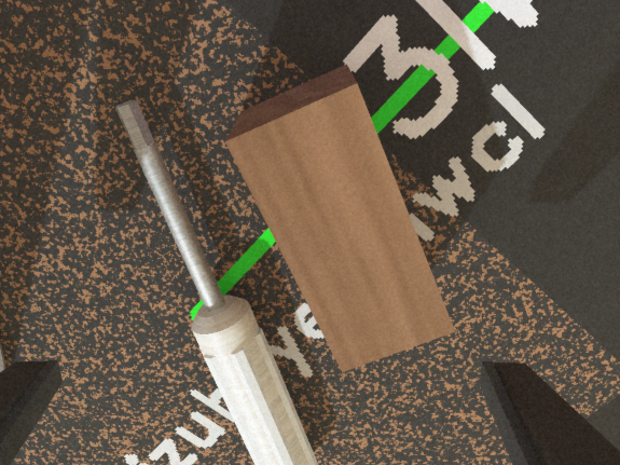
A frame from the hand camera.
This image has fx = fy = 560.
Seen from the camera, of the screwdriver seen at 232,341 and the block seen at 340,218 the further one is the screwdriver.
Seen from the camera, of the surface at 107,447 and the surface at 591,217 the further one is the surface at 107,447.
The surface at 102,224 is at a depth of 6 inches.
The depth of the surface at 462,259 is 6 inches.
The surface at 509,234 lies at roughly 6 inches from the camera.
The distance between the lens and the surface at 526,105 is 5 inches.
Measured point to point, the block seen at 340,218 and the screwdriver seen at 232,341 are 2 inches apart.
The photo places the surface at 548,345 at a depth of 6 inches.
